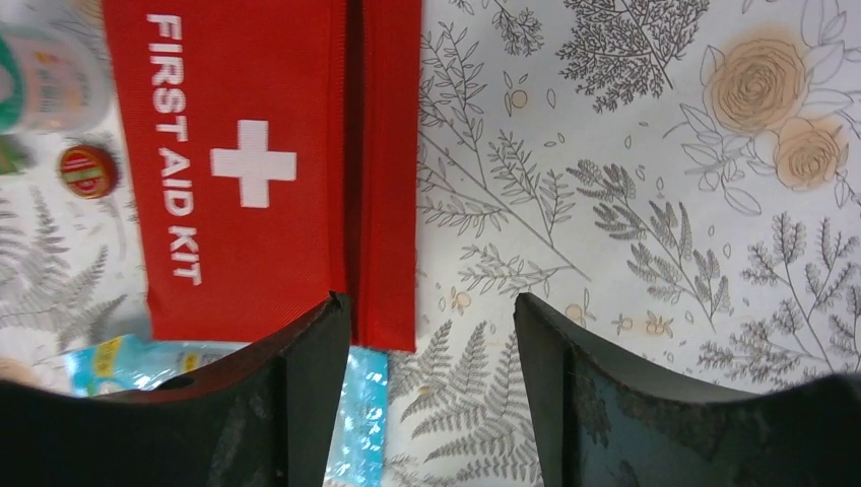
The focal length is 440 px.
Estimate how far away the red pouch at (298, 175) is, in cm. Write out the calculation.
Real size ≈ 12.5 cm
Edge pixels: (131, 175), (413, 175)
Size in pixels = 413 - 131 = 282 px
Depth = focal length · real size / size in pixels = 440 · 12.5 / 282 = 19.5 cm
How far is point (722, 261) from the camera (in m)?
0.209
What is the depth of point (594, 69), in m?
0.189
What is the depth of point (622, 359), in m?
0.087
